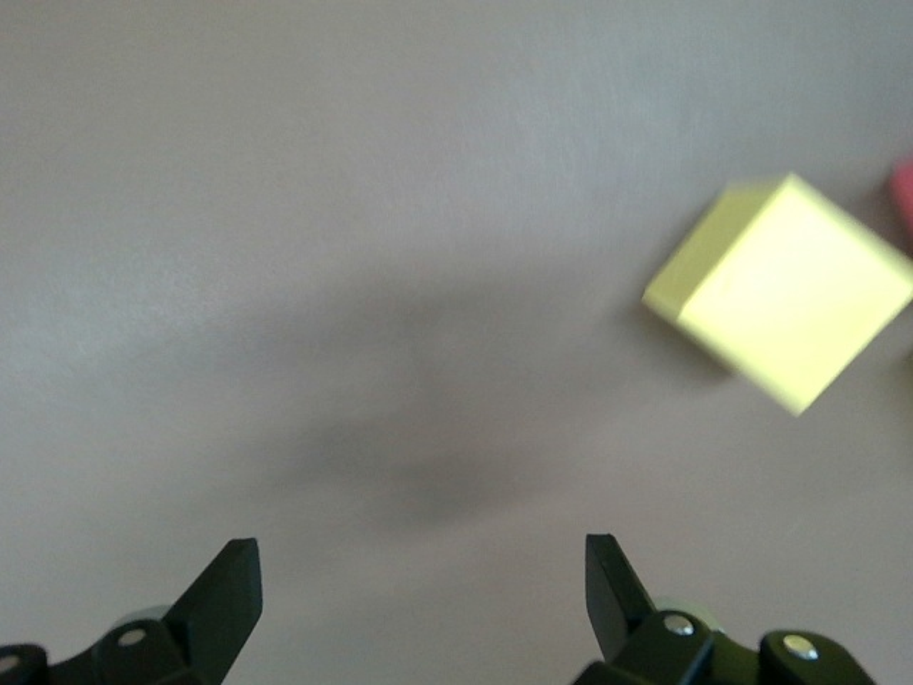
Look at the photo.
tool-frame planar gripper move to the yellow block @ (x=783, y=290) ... right: 12.7 centimetres / up: 7.5 centimetres
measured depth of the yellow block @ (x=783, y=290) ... 19.6 centimetres
